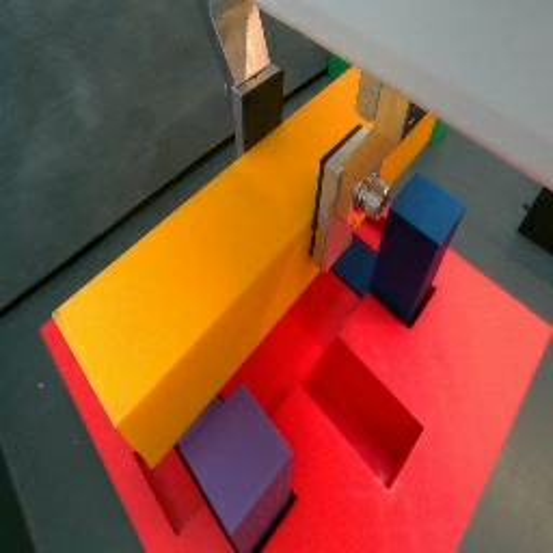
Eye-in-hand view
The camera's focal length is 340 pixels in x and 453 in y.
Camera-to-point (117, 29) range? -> ~320mm
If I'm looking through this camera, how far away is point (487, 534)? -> ~203mm
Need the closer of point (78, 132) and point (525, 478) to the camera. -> point (525, 478)
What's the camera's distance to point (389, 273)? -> ~202mm
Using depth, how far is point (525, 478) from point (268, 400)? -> ~172mm
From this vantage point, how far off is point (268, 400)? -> ~200mm
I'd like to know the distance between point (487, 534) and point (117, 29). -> ~422mm
